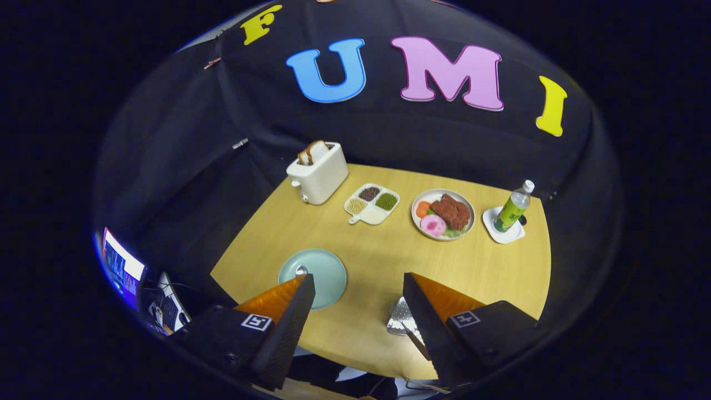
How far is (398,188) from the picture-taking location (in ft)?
2.24

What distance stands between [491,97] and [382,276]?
729 millimetres

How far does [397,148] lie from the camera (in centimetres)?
71.6

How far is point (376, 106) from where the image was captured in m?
0.59

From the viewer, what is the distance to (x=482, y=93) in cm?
37.3

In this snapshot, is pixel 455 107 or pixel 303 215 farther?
pixel 303 215

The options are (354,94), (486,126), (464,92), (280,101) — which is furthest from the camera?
(280,101)

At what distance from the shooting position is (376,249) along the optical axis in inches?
19.80

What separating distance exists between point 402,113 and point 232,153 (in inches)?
37.87

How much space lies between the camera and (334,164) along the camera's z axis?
65.7 cm

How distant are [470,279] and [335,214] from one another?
1.611 ft

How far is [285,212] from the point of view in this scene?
68.5 centimetres

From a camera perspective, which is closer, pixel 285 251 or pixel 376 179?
pixel 285 251

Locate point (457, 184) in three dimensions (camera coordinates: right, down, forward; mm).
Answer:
(385, -103, 644)

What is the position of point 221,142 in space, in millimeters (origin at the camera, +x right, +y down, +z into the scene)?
(-801, -429, 754)

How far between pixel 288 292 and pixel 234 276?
1.881 ft

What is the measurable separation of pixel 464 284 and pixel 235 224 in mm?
1227

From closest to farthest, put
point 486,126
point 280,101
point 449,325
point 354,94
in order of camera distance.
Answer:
point 449,325
point 486,126
point 354,94
point 280,101

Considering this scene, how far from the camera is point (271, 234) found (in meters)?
0.60

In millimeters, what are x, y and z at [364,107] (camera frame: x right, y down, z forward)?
(14, -443, 606)

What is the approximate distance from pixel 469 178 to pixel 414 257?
49.5cm

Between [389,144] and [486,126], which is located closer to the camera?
[486,126]

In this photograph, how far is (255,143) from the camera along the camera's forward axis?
0.93m
